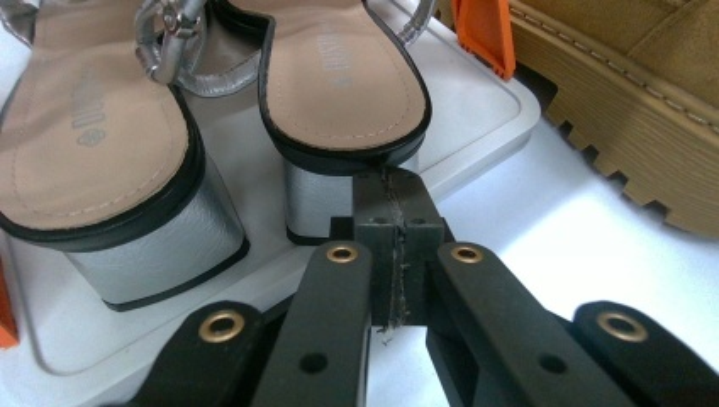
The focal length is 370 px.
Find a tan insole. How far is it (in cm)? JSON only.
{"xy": [94, 136], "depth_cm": 10.3}
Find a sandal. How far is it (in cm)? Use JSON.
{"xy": [116, 199], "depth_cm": 9.1}
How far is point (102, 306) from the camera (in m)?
0.12
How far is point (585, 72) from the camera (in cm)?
16.2
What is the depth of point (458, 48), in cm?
20.5
